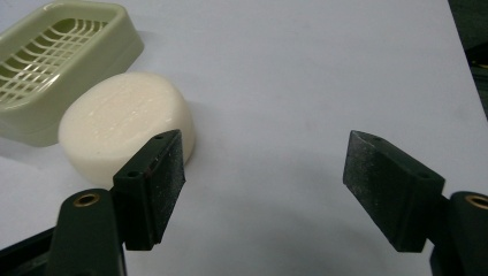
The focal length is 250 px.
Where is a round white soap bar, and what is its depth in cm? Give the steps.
Location: (132, 107)
Endpoints: (64, 149), (185, 105)
Size in the image = √((185 − 64)² + (149 − 105)²) = 129 px
Real size ≈ 6.0 cm
Distance = focal length × real size / size in the image = 250 × 6.0 / 129 = 11.6 cm
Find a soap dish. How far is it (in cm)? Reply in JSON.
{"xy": [46, 63], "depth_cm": 19.3}
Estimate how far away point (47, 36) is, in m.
0.21
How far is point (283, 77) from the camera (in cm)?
18.4
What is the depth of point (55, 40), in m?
0.21
